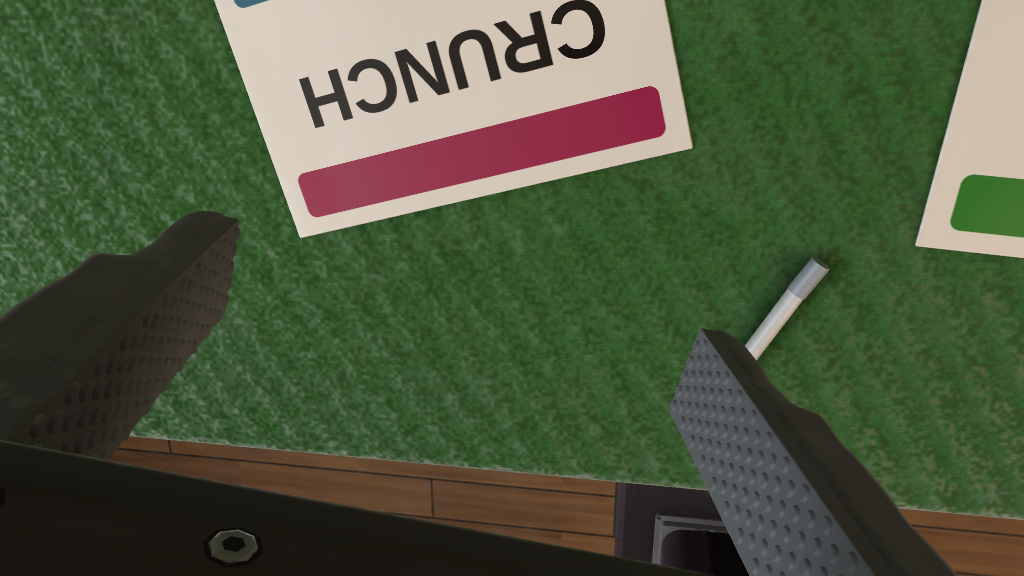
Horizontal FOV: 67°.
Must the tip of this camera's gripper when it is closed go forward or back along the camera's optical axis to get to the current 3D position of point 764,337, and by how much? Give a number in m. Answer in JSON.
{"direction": "forward", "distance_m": 0.326}

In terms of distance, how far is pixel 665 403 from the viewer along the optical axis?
553mm

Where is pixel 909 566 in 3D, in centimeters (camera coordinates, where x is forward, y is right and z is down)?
(10.9, 5.6, 3.9)

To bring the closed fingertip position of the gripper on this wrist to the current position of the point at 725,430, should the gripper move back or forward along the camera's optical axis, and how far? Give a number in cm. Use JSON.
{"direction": "back", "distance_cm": 2.4}

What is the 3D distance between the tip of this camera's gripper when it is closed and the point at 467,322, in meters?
0.372

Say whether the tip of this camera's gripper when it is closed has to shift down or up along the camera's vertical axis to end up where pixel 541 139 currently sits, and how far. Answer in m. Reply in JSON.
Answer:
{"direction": "up", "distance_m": 0.104}

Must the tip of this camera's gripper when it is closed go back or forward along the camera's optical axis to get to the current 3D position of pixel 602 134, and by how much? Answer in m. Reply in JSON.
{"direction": "forward", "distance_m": 0.307}

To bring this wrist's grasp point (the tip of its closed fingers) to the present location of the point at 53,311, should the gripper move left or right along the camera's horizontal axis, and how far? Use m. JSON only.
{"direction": "left", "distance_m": 0.056}

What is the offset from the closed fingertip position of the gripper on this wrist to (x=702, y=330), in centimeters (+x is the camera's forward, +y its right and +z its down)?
(0.2, 5.7, 0.3)

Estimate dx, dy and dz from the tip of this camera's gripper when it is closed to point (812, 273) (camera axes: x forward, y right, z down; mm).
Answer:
(305, 202, -17)

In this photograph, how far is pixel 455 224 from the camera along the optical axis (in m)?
0.532

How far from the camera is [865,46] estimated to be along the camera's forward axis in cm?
45.2

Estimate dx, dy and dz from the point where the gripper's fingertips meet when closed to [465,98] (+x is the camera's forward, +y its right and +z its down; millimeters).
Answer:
(313, -19, -130)

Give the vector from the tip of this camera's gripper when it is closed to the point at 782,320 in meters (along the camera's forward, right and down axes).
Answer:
(0.321, 0.188, 0.014)

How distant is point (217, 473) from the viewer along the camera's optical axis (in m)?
1.569

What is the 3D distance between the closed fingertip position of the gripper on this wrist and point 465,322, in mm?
373

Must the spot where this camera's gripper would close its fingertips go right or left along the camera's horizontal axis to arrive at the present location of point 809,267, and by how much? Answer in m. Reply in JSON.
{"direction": "right", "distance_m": 0.201}

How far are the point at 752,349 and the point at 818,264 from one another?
0.071 meters
